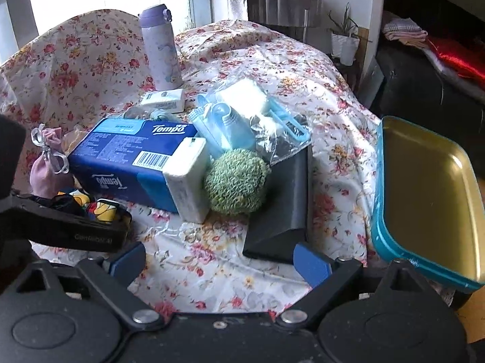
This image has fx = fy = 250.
[request] Would the green knitted ball make it through a 4 inches-wide passage? Return JSON.
[reply] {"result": true}
[request] Could you tell me how far apart the green knitted ball near (234, 182) and the potted plant near (343, 35) really are, in inches? Return JSON.
[reply] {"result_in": 41.4}
